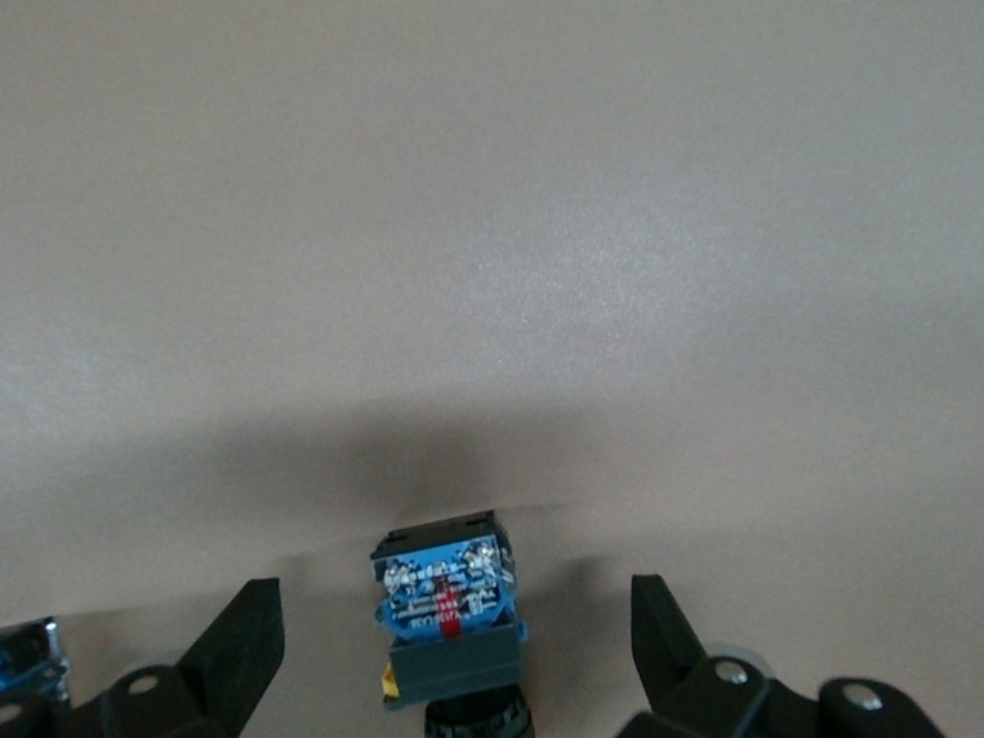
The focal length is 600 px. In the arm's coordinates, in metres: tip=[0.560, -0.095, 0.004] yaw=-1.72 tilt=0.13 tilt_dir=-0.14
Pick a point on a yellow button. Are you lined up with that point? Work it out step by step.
Yellow button: pixel (391, 681)
Where the gripper would land: (456, 587)
Gap right in the picture ≈ -0.017 m
Gap up in the picture ≈ -0.022 m
Picture right, in the arm's axes = (cos(yaw), sin(yaw)) = (cos(-1.72), sin(-1.72)) = (-0.149, -0.989)
Picture up, in the arm's axes = (-sin(yaw), cos(yaw)) = (0.989, -0.149)
Move = gap right × picture right + gap up × picture up = -0.017 × (-0.149, -0.989) + (-0.022) × (0.989, -0.149) = (-0.019, 0.020) m
New position = tip + move = (0.560, -0.095) + (-0.019, 0.020) = (0.541, -0.075) m
Distance to move = √((-0.019)² + 0.020²) = 0.028 m
Lined up (within 0.02 m)? 0.028 ≥ 0.02, so no
